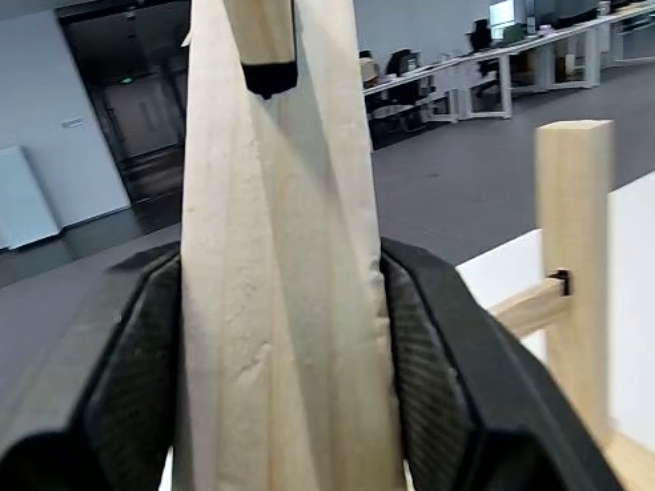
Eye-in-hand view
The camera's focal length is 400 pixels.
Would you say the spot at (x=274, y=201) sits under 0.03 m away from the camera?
no

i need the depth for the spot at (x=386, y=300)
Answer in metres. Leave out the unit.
0.078

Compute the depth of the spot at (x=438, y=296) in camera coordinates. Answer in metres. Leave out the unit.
0.068

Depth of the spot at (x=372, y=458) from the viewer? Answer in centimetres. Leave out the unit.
7.2

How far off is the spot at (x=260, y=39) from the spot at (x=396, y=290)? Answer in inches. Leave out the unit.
2.2

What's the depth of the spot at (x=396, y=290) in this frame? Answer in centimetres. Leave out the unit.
7.6

